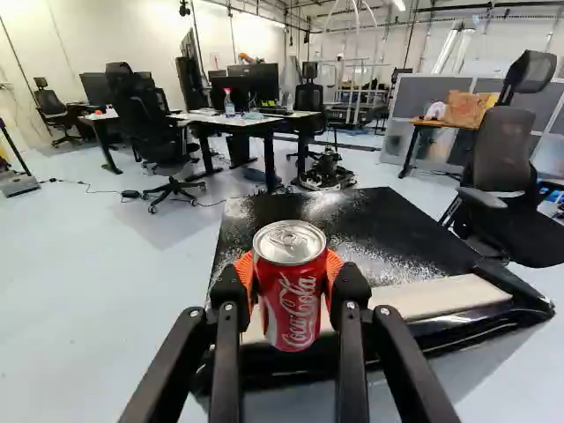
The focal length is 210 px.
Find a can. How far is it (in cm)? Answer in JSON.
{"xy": [288, 247], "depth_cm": 15.8}
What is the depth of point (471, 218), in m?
1.11
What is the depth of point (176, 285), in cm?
130.9
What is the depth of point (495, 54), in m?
5.19
